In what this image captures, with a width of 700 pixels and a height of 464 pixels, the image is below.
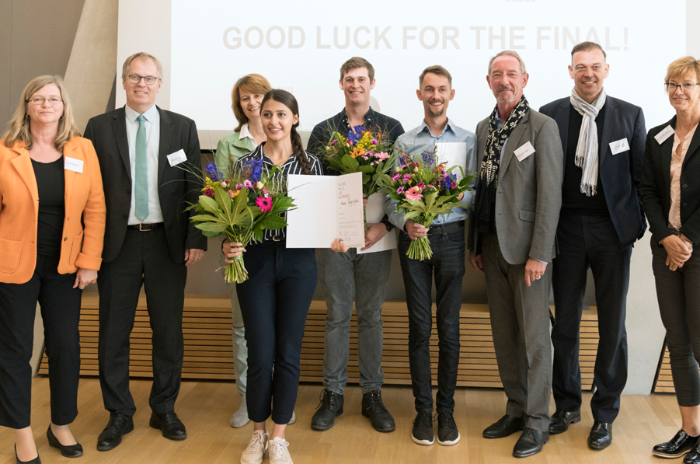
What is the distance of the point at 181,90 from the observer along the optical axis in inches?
156

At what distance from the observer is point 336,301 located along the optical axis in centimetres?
320

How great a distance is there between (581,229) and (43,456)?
9.73 ft

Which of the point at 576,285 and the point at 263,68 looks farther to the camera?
the point at 263,68

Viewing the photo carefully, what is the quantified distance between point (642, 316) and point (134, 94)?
345 centimetres

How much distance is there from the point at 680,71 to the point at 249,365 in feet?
8.02

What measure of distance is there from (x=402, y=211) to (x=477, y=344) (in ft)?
4.82

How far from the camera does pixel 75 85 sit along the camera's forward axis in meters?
4.11

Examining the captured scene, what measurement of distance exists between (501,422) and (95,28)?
3879 mm

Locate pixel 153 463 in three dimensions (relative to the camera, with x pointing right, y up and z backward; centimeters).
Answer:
(-95, -112, -276)

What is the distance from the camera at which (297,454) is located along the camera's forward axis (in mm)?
2855

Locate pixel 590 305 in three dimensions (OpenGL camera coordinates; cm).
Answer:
(176, -53, -406)

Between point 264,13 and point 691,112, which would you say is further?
point 264,13

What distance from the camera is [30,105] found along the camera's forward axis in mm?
2623

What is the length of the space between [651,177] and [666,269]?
1.51 ft

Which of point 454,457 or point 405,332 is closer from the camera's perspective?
point 454,457

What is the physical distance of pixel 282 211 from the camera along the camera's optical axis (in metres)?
2.46

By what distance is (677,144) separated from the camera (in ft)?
8.84

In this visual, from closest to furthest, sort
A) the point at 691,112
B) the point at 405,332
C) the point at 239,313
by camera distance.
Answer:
1. the point at 691,112
2. the point at 239,313
3. the point at 405,332

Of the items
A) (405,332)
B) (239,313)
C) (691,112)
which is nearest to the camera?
(691,112)

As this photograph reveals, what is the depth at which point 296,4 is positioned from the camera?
12.6 ft

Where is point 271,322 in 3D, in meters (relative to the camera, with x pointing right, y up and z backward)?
(-0.36, -0.42, -2.61)

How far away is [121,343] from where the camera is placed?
3.03m
